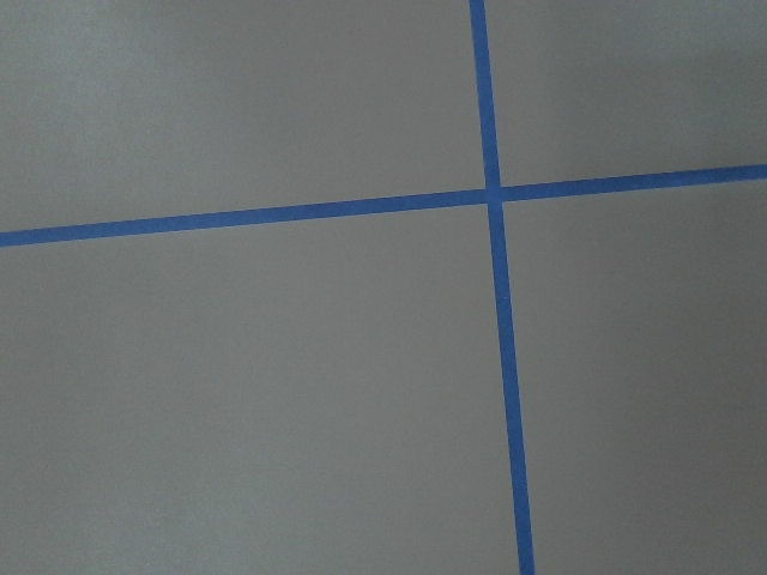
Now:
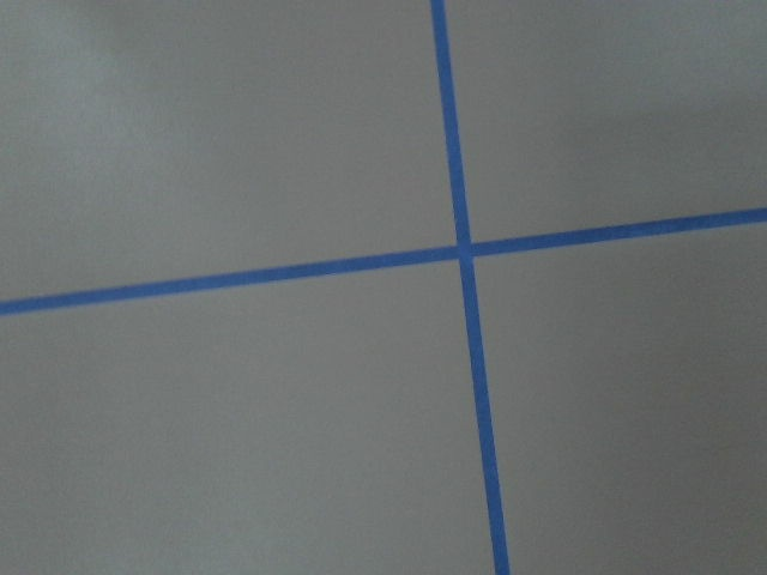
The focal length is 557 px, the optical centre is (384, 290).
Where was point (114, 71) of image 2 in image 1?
out of view
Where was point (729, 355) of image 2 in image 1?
out of view
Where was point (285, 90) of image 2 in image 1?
out of view
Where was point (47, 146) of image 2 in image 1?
out of view
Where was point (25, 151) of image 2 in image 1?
out of view
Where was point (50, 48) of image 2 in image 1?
out of view
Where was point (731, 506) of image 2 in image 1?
out of view
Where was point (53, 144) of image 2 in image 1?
out of view
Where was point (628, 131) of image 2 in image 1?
out of view
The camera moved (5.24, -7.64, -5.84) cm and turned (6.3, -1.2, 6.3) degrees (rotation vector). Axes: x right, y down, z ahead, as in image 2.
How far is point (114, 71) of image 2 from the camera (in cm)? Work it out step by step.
Match in image 1: out of view, so can't triangulate
Estimated depth ≈ 43.1 cm
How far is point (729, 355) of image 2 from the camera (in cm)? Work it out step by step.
Match in image 1: out of view, so can't triangulate
Estimated depth ≈ 38.4 cm
